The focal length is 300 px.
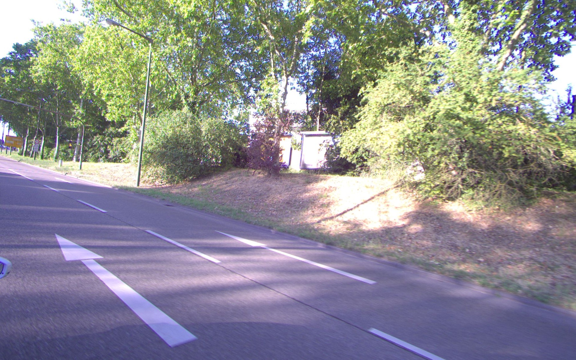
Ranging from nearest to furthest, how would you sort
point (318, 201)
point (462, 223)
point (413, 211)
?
point (462, 223) < point (413, 211) < point (318, 201)

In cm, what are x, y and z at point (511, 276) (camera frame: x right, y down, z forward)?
(504, 193, 672)

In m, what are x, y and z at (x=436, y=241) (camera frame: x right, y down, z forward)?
(4.46, 1.56, 9.00)

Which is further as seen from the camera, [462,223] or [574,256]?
[462,223]

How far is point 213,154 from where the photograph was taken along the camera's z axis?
69.8 feet

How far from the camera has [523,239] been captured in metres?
8.54

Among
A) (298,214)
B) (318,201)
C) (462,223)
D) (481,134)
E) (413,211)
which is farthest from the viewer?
(318,201)

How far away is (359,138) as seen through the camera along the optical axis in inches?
431

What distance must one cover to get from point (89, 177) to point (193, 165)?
1090cm

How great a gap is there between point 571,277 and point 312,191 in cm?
1013

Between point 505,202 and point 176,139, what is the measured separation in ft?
61.7

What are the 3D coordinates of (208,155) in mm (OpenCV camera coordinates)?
(-5746, -2245, 21180)

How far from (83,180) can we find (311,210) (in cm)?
2006

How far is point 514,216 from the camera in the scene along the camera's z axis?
31.8 feet

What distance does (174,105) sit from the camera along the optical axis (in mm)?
35907

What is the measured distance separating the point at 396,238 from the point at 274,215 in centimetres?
510

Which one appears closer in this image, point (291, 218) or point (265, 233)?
point (265, 233)

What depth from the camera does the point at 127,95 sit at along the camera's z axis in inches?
1082

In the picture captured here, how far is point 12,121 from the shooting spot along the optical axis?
75.5 metres

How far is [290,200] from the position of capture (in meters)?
14.4

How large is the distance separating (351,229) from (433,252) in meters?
2.91

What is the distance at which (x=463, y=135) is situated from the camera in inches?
334

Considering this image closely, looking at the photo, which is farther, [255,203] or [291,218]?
[255,203]
